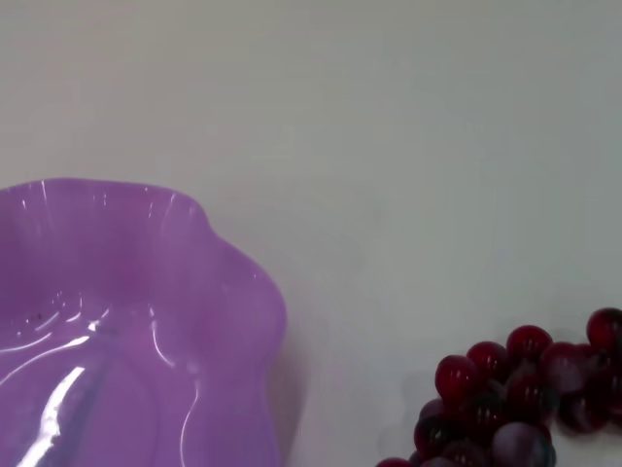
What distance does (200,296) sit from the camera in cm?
26.6

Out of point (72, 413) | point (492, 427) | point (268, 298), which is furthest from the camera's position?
point (72, 413)

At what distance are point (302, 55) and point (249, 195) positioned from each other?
0.134 metres

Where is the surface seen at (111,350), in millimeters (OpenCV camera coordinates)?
(-99, 56, 285)

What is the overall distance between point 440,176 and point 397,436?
151mm

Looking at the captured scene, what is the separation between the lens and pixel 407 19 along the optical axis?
0.433 meters

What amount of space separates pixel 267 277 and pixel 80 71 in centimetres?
28.6

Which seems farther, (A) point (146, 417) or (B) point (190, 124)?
(B) point (190, 124)

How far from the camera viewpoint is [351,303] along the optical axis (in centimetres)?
28.9

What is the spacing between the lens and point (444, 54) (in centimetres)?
40.3

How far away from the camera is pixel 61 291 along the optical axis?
29.6cm

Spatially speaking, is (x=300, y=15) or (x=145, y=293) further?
(x=300, y=15)

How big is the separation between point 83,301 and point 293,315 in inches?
4.19

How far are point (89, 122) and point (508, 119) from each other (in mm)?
272

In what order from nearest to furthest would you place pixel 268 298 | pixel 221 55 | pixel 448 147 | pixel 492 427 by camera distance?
pixel 492 427
pixel 268 298
pixel 448 147
pixel 221 55

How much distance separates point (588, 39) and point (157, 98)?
0.961 feet

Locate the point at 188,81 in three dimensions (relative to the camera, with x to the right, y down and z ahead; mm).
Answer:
(-91, -108, 417)

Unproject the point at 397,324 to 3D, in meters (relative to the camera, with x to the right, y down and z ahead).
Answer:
(0.038, 0.042, 0.279)

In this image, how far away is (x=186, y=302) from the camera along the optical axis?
27.3 cm

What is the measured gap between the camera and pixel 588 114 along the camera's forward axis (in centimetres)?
35.3

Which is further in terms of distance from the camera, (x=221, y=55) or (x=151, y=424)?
(x=221, y=55)

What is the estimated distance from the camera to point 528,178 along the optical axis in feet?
1.073

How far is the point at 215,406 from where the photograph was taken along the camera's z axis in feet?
0.838
